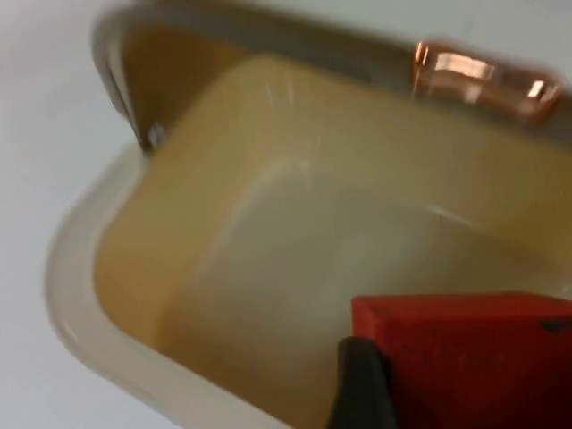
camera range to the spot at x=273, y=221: 43.2 cm
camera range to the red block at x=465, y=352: 11.2 cm
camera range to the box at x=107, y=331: 27.1 cm
